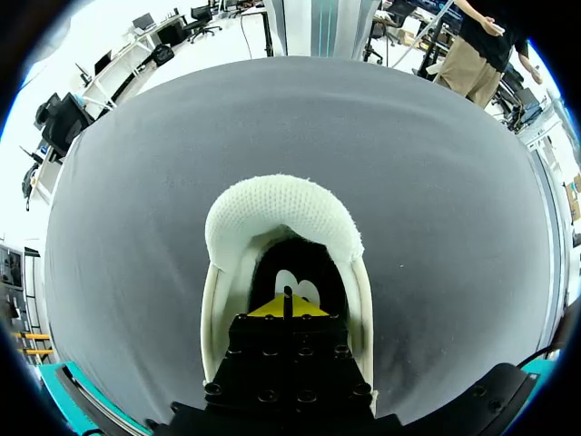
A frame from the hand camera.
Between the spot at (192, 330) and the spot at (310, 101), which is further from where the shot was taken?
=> spot at (310, 101)
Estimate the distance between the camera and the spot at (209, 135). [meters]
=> 0.198
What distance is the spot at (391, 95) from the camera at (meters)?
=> 0.208
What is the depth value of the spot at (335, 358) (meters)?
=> 0.061
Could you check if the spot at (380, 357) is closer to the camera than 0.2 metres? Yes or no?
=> Yes.
